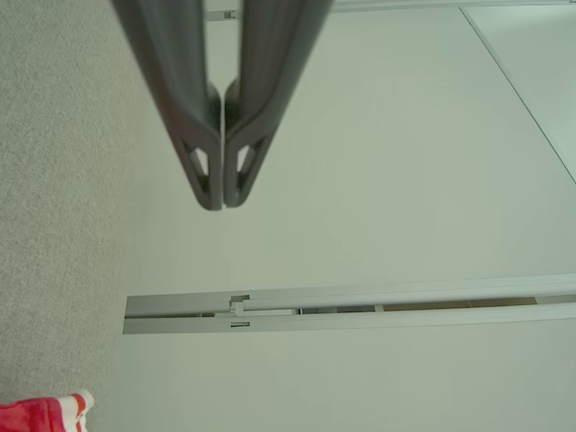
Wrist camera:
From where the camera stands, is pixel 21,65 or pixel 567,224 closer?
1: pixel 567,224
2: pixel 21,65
2
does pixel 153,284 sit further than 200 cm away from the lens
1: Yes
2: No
2
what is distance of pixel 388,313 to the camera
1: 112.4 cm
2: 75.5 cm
2
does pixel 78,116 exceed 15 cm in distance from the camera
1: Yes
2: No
1
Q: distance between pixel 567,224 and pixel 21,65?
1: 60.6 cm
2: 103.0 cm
2
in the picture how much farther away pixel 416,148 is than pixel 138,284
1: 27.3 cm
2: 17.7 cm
1
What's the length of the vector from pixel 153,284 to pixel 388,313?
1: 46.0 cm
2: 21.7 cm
1
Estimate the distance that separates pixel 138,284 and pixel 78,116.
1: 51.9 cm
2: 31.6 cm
1
